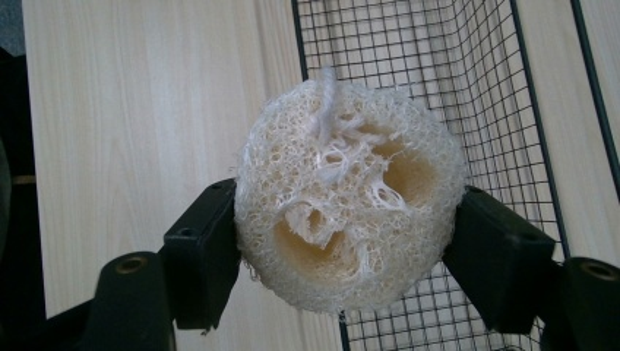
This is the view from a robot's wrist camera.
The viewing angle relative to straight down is 5°.
